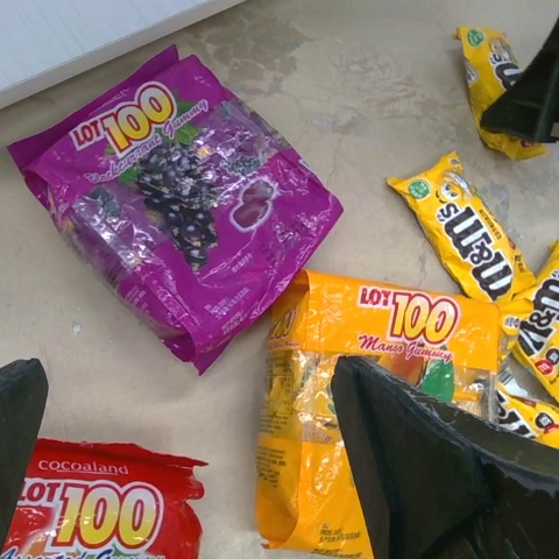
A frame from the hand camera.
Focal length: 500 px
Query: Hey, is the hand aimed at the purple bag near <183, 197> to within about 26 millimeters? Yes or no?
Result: No.
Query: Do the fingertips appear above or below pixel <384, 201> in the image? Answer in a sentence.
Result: The fingertips appear below pixel <384, 201> in the image.
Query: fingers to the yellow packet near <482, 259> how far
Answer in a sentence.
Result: The gap between the jaw tips and the yellow packet near <482, 259> is about 308 millimeters.
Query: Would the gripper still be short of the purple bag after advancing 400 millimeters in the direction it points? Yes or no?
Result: No.
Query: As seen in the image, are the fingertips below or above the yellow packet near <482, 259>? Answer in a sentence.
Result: In the image, the fingertips are below the yellow packet near <482, 259>.
